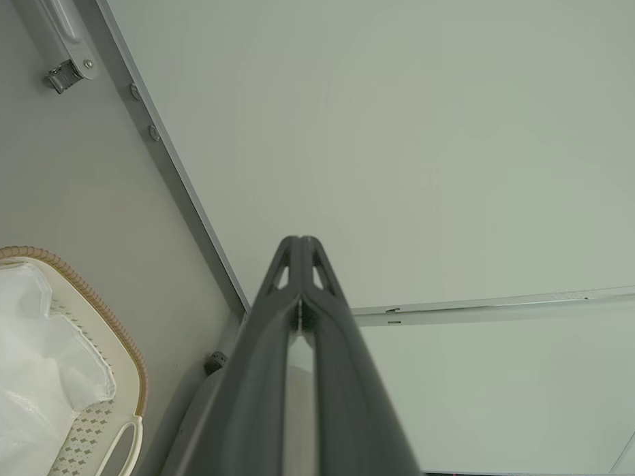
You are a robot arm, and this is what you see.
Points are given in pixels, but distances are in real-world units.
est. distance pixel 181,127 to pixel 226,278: 47.6 cm.
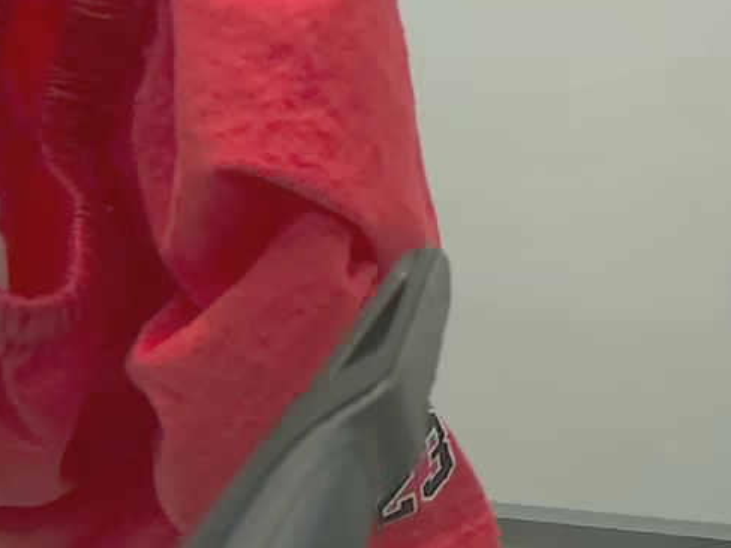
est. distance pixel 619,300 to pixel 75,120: 60.3 cm.
